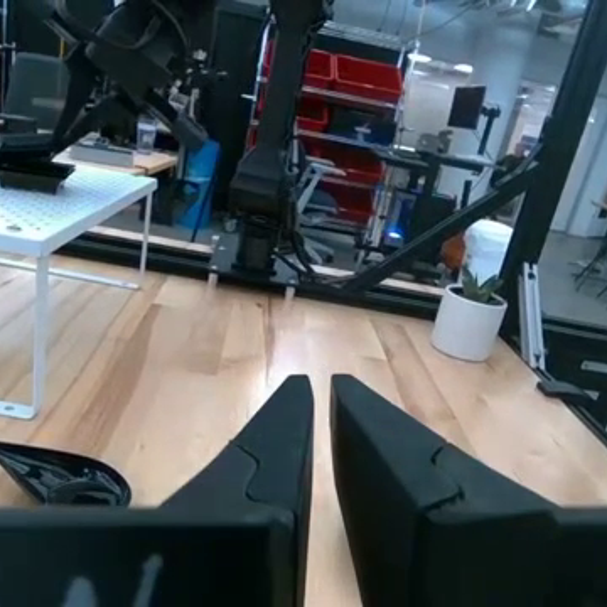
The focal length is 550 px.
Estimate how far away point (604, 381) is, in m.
0.81
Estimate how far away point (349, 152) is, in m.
3.40
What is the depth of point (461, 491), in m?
0.06
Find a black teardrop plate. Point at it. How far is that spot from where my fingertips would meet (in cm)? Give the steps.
Where the fingertips would meet: pixel (325, 404), depth ≈ 11.0 cm
Black teardrop plate: pixel (64, 479), depth ≈ 32.1 cm
Ahead = object depth − fingertip depth = 32.1 − 11.0 = 21.1 cm
Right of the fingertips ≈ -13.4 cm
Down from the fingertips ≈ 8.1 cm
Total distance = √(ahead² + right² + down²) = √(21.1² + (-13.4)² + 8.1²) = 26.3 cm
